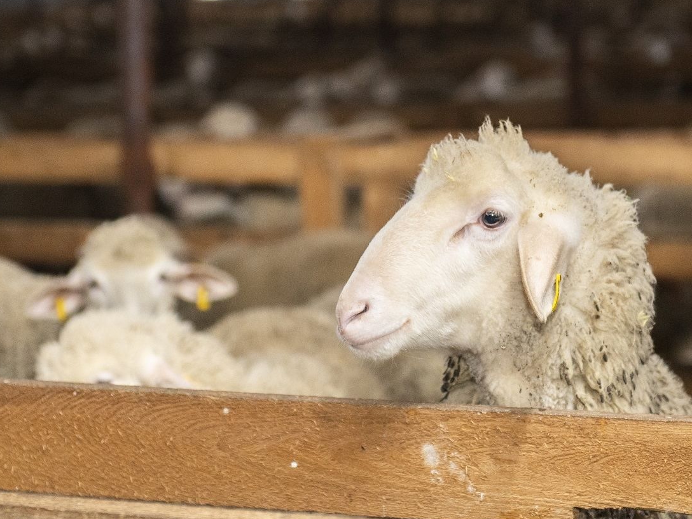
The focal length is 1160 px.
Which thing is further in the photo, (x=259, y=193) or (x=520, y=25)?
(x=520, y=25)

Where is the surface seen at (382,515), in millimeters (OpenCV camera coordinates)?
(57, 400, 1810)

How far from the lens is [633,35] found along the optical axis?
16435mm

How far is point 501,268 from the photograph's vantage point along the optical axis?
2.08m

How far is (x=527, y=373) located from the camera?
2.20 metres

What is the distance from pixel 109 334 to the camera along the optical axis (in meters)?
2.72

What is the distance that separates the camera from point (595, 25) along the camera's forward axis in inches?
746

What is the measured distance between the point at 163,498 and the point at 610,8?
19.6 meters

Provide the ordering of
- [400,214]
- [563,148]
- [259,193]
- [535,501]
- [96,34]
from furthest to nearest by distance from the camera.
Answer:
[96,34] > [259,193] > [563,148] > [400,214] > [535,501]

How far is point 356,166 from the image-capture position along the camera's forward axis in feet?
15.7

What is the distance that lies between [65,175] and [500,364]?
3.18 m

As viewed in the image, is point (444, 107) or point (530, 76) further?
point (530, 76)

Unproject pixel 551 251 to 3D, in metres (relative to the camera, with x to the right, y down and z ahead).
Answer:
(0.36, -0.01, 2.03)

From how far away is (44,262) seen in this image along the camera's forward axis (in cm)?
566

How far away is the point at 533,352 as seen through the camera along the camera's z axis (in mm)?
2184

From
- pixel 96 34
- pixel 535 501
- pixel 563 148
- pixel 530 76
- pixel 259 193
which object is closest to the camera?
pixel 535 501

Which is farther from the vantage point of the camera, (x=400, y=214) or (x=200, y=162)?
(x=200, y=162)

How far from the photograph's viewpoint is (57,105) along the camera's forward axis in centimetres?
1053

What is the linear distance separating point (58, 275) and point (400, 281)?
12.4 ft

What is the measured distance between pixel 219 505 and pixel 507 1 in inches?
763

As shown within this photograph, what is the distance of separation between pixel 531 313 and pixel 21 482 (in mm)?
949

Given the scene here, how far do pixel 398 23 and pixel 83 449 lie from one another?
17.5 metres

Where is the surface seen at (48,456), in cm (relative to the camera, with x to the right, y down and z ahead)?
(-49, 32, 189)
